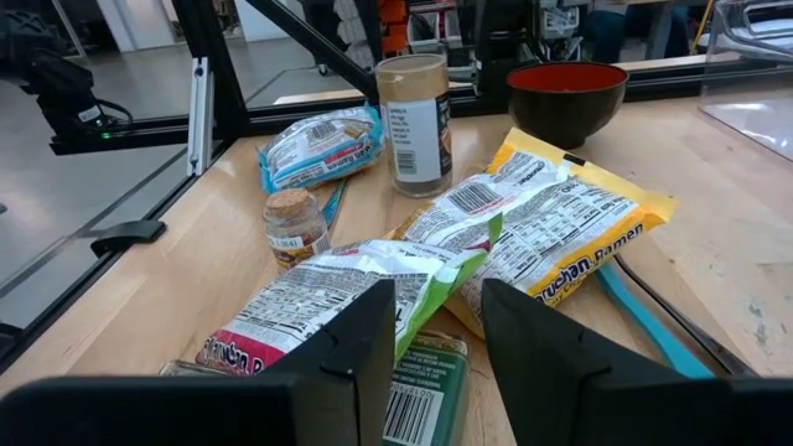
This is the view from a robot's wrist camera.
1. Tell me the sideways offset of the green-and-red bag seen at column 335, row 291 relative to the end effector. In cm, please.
3.9 centimeters to the left
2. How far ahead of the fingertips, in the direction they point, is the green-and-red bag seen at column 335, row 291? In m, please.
0.063 meters
